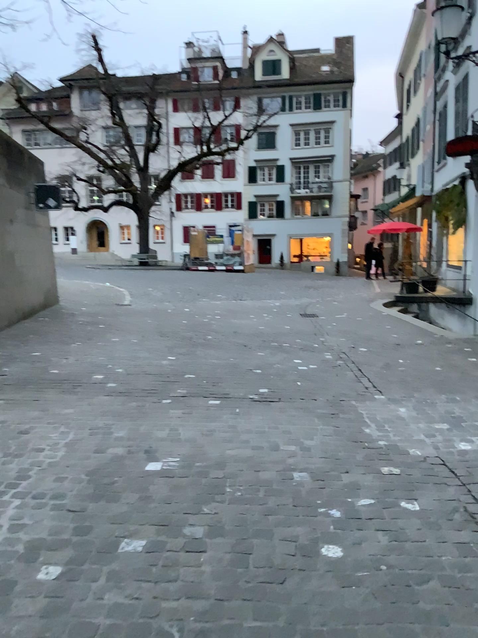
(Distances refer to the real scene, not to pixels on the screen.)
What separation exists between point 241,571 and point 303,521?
524mm

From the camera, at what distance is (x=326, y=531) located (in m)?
2.52

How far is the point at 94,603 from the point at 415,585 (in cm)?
125

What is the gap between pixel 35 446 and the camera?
3512mm

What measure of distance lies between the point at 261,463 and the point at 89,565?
1.34 metres

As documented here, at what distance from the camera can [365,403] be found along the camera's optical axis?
15.1ft

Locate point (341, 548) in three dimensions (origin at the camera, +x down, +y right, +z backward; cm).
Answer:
(106, 46, -237)

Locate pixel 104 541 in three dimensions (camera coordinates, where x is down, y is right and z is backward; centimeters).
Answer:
(103, -60, -237)

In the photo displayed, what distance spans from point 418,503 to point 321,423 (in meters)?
1.30

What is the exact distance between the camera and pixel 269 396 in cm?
478

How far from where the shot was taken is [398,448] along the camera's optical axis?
141 inches

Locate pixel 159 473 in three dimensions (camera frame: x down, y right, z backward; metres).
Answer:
(0.95, -0.46, -3.11)

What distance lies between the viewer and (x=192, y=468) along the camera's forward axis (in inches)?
126

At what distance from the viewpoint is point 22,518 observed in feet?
8.40

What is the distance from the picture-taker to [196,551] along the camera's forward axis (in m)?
2.31

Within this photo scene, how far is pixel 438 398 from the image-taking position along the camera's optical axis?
471 cm
